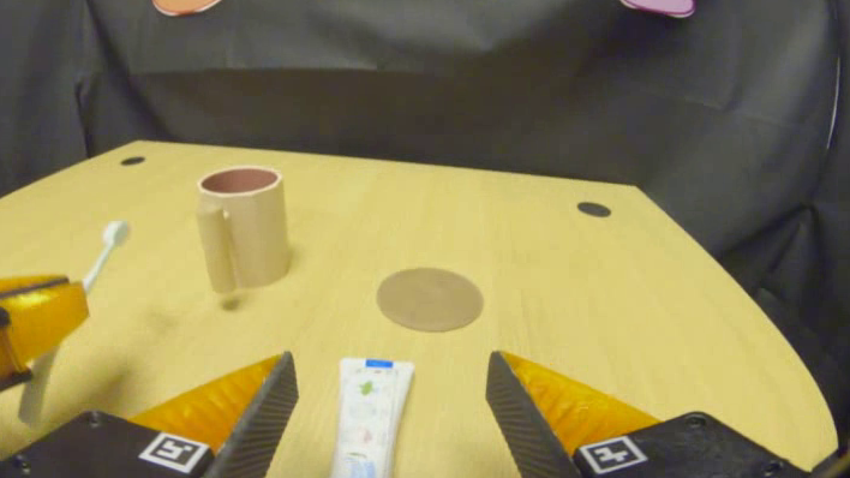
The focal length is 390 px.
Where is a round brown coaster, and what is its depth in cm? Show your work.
Location: (431, 298)
Endpoints: (377, 299), (483, 299)
Apparent span = 483 - 377 = 106 px
Real span ≈ 9.2 cm
Distance = focal length * real span / apparent span = 390 * 9.2 / 106 = 33.8 cm
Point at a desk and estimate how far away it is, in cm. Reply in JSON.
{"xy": [647, 326], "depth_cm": 26.8}
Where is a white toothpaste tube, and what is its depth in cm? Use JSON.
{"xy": [364, 452], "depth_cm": 16.2}
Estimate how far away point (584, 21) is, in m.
0.524
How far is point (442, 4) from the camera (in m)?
0.599
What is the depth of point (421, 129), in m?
0.685
